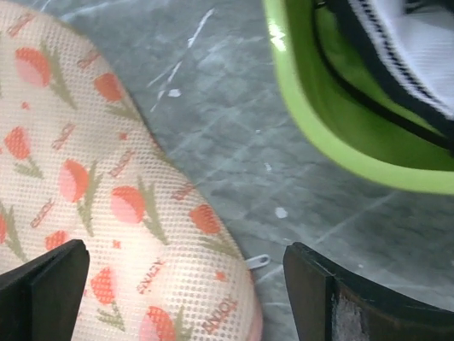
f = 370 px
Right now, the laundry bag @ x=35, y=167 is 6.0 inches from the gripper tips.
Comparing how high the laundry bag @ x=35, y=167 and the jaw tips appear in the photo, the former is higher.
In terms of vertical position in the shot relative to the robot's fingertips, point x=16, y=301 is further down.
